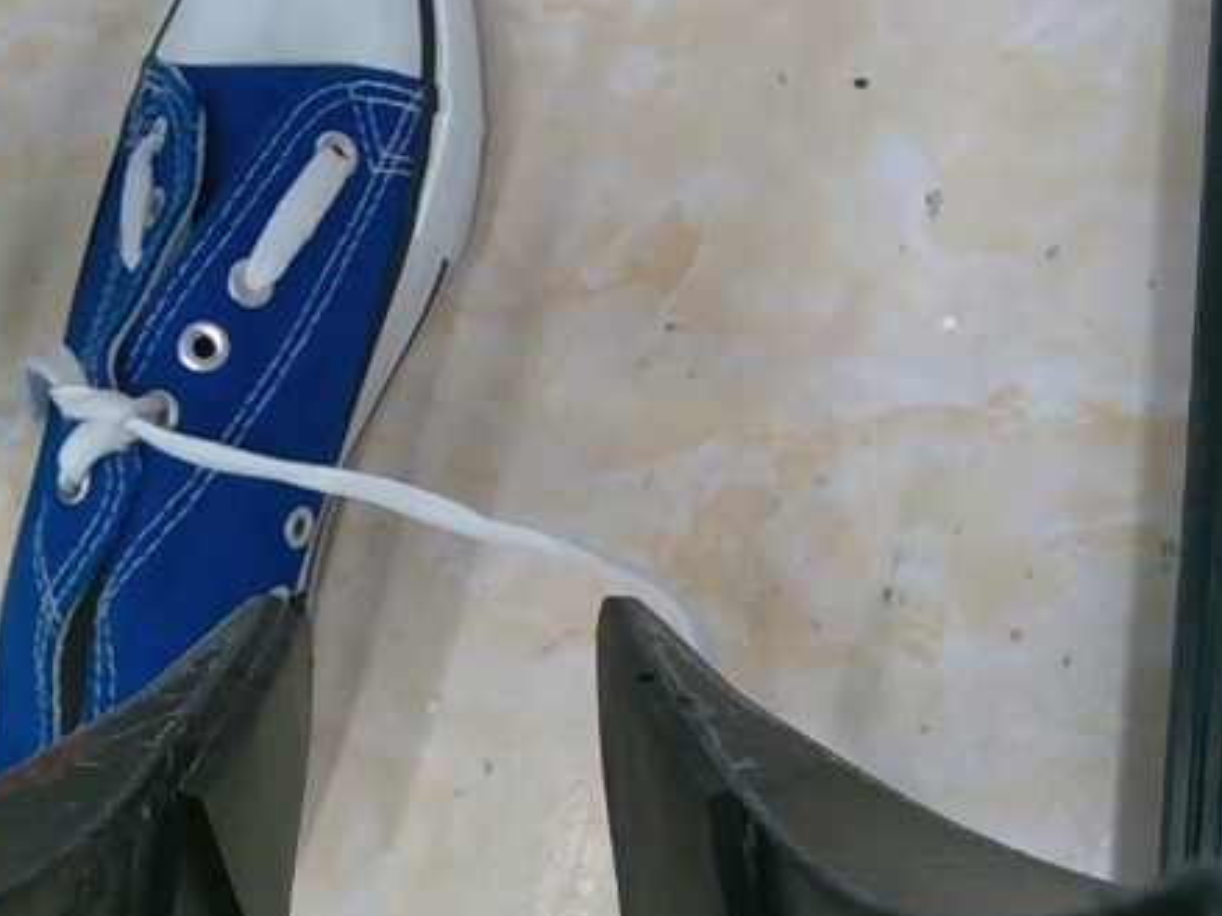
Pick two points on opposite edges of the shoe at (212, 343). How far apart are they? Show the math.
Actual span ≈ 7.7 cm
Endpoints: (76, 295), (378, 402)
Span in the image = sqrt((378 - 76)^2 + (402 - 295)^2) = 320 px
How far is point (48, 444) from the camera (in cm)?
24.6
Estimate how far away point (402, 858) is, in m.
0.27
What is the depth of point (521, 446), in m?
0.28
